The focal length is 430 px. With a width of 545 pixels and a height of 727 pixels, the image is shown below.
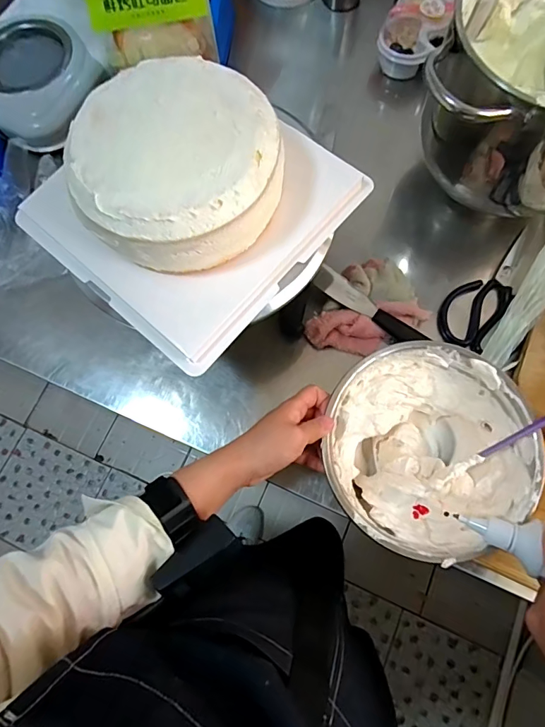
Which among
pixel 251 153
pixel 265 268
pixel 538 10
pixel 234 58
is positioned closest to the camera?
pixel 251 153

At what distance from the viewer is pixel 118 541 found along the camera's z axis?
0.33 m

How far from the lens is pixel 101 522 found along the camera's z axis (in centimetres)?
34.7

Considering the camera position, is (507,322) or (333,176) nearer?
(333,176)

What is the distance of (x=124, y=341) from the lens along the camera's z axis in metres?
0.55

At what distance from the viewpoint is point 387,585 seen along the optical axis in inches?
45.72

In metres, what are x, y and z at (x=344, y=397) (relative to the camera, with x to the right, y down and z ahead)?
(0.077, 0.036, 0.460)

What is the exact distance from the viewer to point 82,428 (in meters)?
1.29

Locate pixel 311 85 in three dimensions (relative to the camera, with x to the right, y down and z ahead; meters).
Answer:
(0.072, -0.512, 0.794)

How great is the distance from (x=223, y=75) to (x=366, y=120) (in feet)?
1.78

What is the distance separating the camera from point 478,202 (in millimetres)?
540

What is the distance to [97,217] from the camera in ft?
1.18

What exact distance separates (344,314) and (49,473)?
1.12 m

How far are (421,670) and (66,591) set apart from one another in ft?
3.74

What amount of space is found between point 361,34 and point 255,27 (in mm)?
186

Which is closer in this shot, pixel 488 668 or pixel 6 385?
pixel 488 668

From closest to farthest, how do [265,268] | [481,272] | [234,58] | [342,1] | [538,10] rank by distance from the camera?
[265,268], [538,10], [481,272], [342,1], [234,58]

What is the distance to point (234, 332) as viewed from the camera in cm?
41.3

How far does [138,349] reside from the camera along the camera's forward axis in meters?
0.55

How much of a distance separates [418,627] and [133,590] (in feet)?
3.49

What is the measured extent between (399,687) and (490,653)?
0.25 meters

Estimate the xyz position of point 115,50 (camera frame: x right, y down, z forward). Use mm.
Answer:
(-198, -394, 543)

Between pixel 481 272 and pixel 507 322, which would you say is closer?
pixel 507 322
